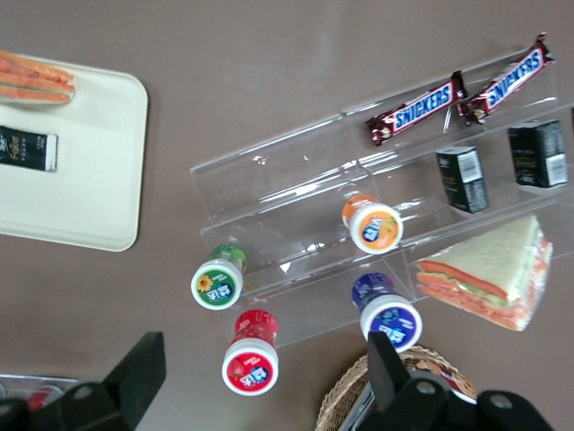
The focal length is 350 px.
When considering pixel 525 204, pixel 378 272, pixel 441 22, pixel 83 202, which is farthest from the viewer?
pixel 83 202

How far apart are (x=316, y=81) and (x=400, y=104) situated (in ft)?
0.42

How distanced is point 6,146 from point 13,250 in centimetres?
17.3

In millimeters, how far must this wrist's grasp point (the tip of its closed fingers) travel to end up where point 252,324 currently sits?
236

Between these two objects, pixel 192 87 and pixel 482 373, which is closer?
pixel 192 87

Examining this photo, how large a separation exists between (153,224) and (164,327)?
0.18 metres

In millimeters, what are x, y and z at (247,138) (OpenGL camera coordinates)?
(-66, 115, -516)

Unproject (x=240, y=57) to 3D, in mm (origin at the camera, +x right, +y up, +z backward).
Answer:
(-72, 227, -492)

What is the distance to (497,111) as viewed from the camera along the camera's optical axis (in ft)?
1.63

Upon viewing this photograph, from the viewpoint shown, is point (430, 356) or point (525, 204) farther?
point (430, 356)

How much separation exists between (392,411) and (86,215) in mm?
571

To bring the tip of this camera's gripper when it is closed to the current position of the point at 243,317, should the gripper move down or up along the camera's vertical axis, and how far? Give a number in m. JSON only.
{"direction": "down", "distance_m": 0.064}

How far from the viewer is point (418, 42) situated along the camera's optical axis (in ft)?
1.60

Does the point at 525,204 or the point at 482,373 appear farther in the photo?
the point at 482,373

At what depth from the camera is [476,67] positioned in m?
0.49

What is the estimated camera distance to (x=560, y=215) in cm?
51.6

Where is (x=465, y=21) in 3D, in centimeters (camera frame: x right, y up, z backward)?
(24.6, 27.4, -48.3)

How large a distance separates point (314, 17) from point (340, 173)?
0.22 m

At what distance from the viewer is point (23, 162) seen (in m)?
0.49

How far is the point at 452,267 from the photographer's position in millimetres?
350

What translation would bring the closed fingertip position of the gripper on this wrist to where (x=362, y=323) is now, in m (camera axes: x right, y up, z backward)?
(0.079, -0.051, -0.178)

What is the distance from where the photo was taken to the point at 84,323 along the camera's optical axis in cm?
57.6

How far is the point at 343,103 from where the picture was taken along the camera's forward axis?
50.5cm

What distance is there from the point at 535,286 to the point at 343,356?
34.5cm

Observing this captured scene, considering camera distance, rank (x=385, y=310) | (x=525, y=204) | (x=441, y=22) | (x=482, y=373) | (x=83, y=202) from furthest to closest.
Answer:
1. (x=482, y=373)
2. (x=83, y=202)
3. (x=441, y=22)
4. (x=525, y=204)
5. (x=385, y=310)

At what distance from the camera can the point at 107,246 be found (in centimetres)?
54.2

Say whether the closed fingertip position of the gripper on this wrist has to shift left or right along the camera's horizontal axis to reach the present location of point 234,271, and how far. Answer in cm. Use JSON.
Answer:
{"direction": "left", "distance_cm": 5.3}
